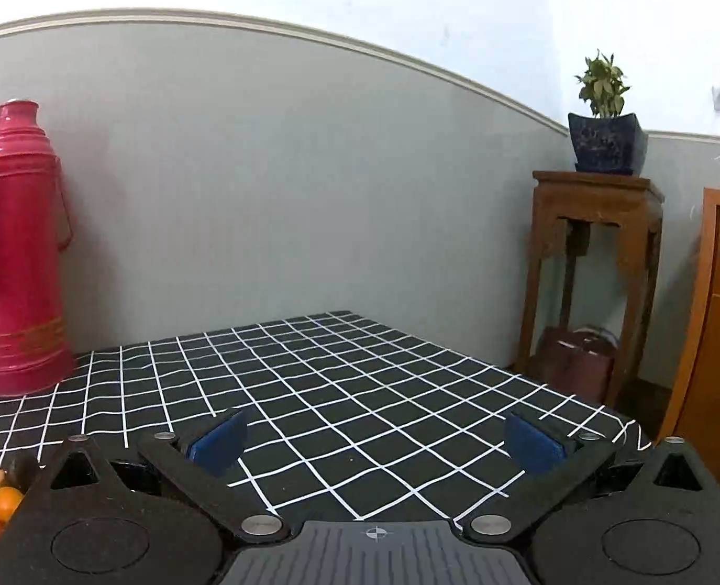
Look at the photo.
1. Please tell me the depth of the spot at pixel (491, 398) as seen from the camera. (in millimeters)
approx. 386 millimeters
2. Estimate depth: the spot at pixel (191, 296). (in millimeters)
approx. 583 millimeters
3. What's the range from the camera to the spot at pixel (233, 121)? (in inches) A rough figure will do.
approx. 23 inches
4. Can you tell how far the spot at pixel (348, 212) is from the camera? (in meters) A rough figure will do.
approx. 0.73 meters
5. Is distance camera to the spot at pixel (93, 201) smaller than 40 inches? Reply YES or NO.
YES
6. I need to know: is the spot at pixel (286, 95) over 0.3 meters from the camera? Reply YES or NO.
YES
